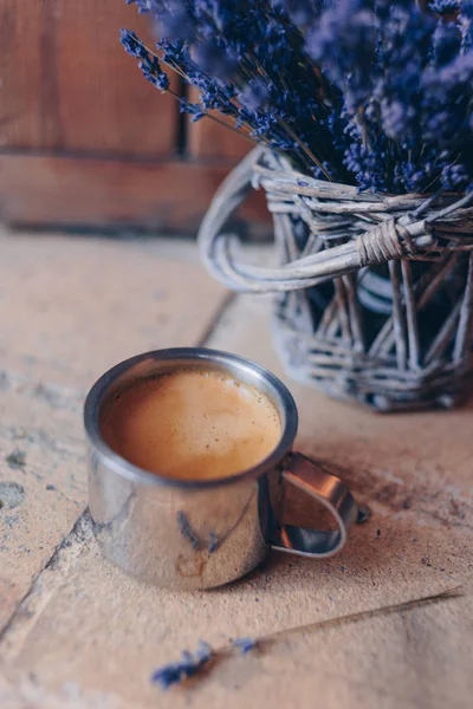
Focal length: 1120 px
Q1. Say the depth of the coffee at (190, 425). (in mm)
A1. Looks like 406 millimetres.

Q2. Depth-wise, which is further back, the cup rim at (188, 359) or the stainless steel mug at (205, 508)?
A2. The cup rim is farther.

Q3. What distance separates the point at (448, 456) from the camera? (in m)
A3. Its depth is about 0.462 metres.

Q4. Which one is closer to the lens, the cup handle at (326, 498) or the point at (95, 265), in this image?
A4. The cup handle at (326, 498) is closer to the camera.

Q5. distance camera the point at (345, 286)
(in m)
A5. Close to 0.436 metres.

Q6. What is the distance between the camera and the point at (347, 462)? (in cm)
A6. It's 45.6 centimetres away.

